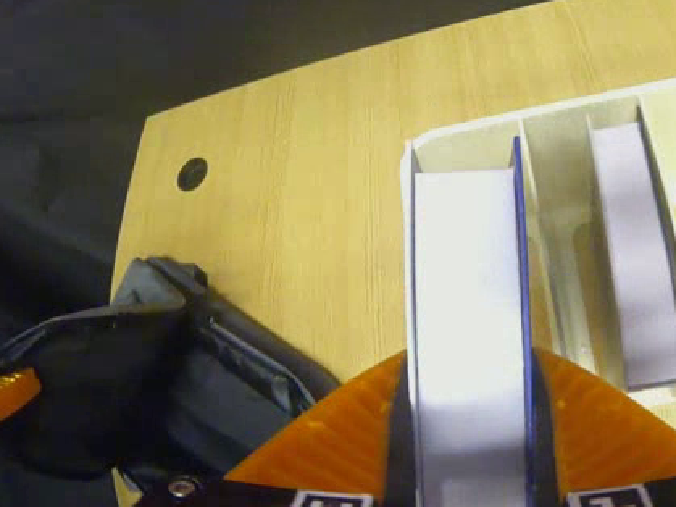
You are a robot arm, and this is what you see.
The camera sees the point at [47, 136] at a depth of 84.6 cm.
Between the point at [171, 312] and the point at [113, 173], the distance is 51.2 cm.
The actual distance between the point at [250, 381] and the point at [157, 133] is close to 50.4 cm.
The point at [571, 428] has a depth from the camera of 10.4 cm.
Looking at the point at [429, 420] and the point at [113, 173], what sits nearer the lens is the point at [429, 420].
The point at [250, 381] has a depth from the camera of 52.9 cm.
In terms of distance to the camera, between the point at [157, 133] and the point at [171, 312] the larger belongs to the point at [157, 133].
